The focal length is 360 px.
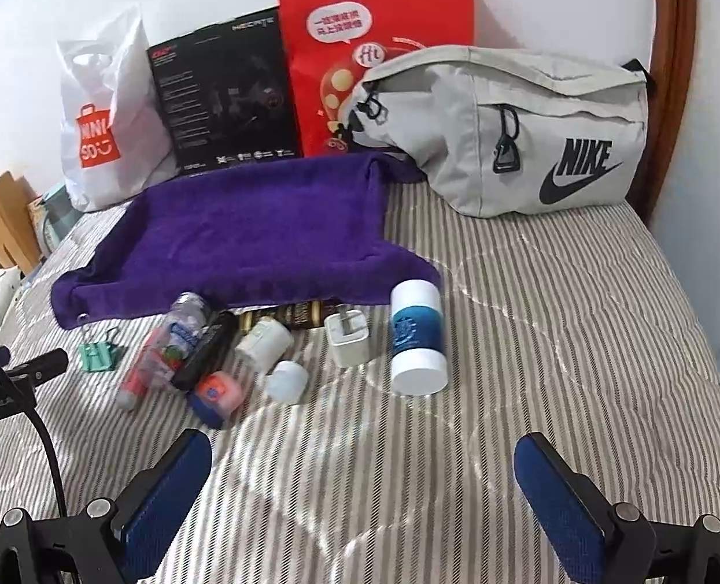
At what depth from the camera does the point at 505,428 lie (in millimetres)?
203

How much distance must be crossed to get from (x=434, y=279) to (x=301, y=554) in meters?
0.222

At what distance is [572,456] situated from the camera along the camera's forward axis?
0.597 ft

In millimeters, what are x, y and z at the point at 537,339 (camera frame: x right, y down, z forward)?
(138, 34, 250)

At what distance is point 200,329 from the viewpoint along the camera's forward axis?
265mm

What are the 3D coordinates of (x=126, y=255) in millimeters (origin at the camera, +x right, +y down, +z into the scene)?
(-291, -54, 375)

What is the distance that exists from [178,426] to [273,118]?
414 millimetres

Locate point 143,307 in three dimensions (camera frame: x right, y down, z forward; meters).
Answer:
(-0.207, 0.010, 0.296)

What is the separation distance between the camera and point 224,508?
178 millimetres

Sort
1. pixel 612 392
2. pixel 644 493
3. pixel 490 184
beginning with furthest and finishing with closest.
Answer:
pixel 490 184 → pixel 612 392 → pixel 644 493

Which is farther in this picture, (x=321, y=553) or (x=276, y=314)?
(x=276, y=314)

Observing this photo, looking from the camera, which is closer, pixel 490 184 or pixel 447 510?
pixel 447 510

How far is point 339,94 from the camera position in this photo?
15.74 inches

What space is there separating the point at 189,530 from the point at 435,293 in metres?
0.234

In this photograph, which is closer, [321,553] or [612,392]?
[321,553]

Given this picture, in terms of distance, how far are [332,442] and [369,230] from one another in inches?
7.09

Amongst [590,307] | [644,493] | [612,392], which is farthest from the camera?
[590,307]

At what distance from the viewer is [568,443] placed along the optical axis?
7.42 inches

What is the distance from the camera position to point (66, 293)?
0.287 metres

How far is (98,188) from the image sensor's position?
460mm

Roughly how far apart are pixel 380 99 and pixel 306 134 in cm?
14.8

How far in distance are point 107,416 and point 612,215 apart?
59.1 cm

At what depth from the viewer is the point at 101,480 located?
188mm
